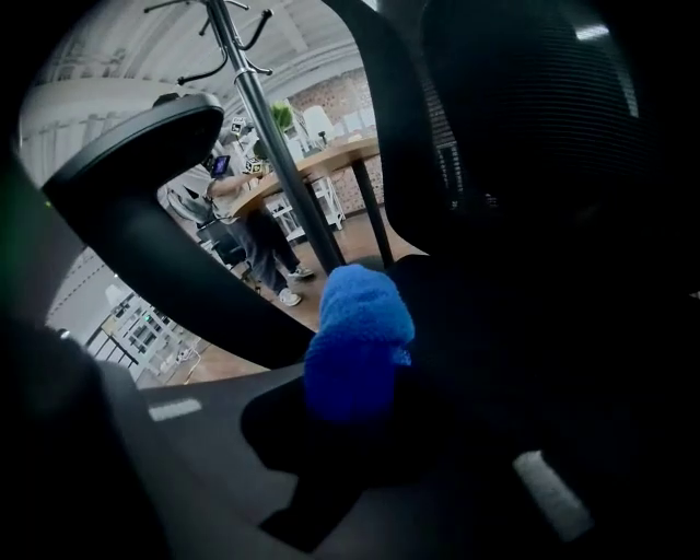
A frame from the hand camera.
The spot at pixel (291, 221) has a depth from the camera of 2603mm.
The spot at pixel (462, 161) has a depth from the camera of 101mm.
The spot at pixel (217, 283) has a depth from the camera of 101mm.
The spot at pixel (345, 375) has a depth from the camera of 64mm.
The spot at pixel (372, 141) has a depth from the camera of 402mm.
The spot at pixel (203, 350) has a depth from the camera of 1154mm.
